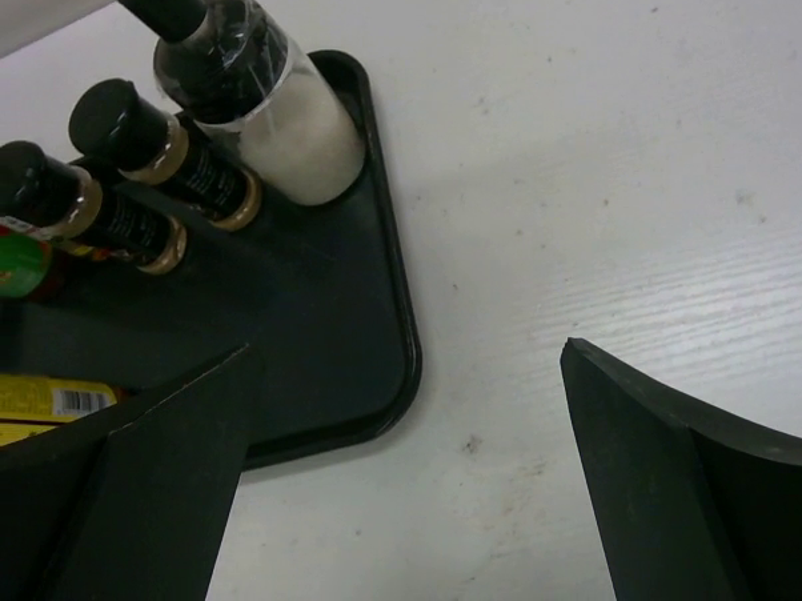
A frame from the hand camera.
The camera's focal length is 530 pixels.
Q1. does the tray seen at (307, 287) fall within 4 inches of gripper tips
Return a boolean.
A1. false

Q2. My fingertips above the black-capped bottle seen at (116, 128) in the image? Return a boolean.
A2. False.

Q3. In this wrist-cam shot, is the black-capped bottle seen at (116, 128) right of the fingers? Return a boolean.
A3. false

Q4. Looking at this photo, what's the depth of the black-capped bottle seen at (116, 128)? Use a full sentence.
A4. The black-capped bottle seen at (116, 128) sits 9.5 inches from the camera.

